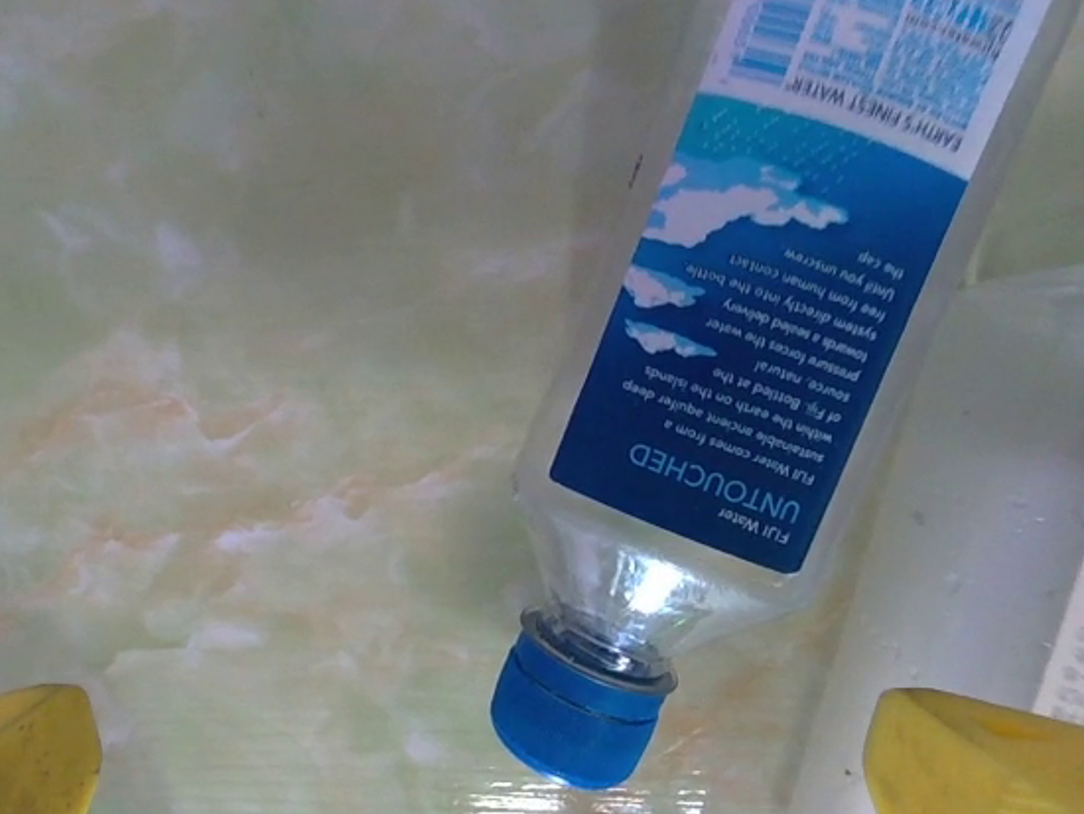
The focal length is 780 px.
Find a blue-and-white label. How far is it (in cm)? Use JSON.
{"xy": [856, 85], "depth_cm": 10.7}
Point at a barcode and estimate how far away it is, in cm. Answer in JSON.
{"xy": [787, 6], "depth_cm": 10.8}
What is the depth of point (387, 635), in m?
0.184
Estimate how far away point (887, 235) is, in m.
0.109
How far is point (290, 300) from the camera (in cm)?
17.9
